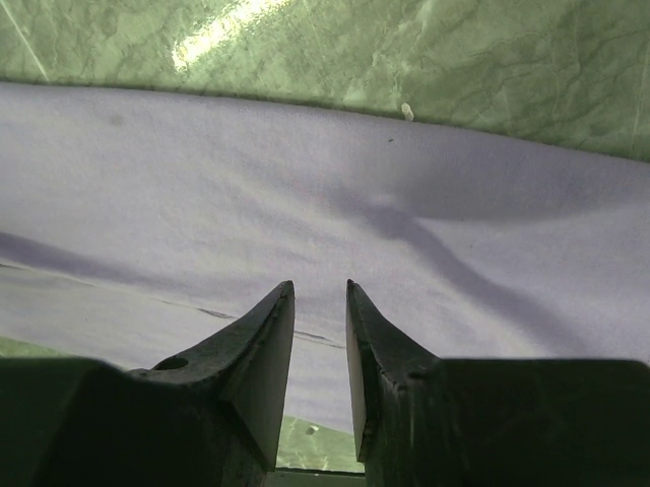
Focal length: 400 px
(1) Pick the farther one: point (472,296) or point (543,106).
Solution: point (472,296)
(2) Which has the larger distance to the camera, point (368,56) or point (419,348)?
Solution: point (368,56)
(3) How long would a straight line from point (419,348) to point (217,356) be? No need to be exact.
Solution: 4 cm
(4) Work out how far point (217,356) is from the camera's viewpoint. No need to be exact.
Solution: 8 cm
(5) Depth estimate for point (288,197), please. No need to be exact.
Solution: 18 cm
